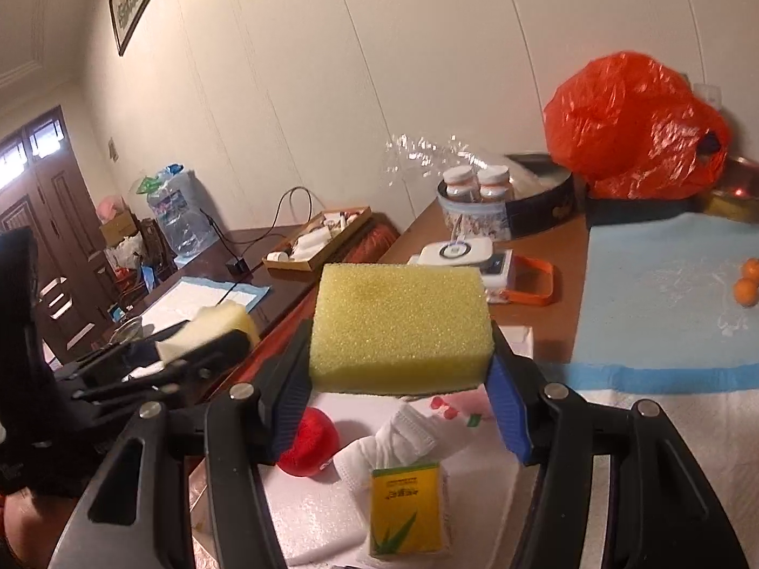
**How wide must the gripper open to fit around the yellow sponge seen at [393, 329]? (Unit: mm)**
57 mm.

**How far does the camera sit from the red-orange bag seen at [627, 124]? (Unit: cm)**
36.8 cm.

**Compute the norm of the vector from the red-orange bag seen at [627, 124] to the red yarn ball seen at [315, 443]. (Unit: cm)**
53.6 cm.

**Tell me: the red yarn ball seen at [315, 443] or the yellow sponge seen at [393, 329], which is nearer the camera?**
The yellow sponge.

